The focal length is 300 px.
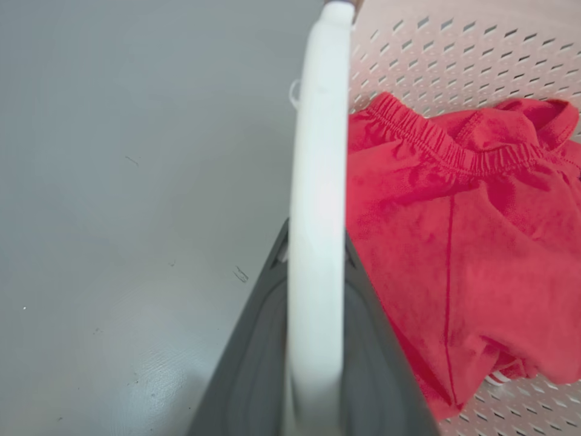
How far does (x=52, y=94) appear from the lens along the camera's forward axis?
0.21 meters

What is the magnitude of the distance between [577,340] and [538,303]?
3.1 centimetres

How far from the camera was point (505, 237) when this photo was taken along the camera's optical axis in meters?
0.12

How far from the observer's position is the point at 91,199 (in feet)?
0.69

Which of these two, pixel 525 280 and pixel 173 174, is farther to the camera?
pixel 173 174

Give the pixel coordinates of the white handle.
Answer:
(316,212)

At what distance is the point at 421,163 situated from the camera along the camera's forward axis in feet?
0.48

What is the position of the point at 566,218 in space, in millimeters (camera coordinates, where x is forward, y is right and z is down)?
(124, 124, 0)

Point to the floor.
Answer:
(68, 181)

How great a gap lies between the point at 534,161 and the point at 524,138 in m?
0.02

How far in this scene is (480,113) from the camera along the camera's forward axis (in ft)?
0.49

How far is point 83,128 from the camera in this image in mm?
213

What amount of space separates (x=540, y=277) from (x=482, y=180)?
5.0cm

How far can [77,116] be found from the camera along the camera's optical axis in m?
0.21

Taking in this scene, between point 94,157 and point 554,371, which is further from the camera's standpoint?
point 94,157

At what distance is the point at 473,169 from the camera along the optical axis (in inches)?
5.73

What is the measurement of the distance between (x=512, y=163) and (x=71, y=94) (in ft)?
0.95

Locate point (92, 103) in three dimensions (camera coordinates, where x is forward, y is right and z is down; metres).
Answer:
(0.215, -0.146, -0.085)
